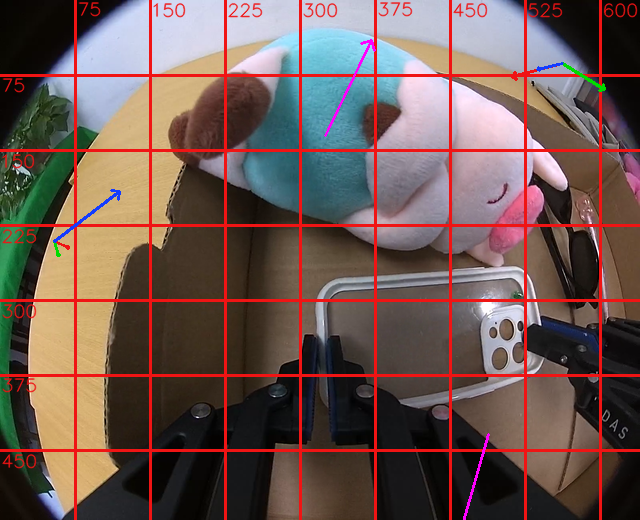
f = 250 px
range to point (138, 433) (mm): 47
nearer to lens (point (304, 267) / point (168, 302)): point (168, 302)
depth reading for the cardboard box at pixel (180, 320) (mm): 78
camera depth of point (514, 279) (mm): 133
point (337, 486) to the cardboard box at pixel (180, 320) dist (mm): 120
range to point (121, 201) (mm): 190
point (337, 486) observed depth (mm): 100
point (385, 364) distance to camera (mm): 124
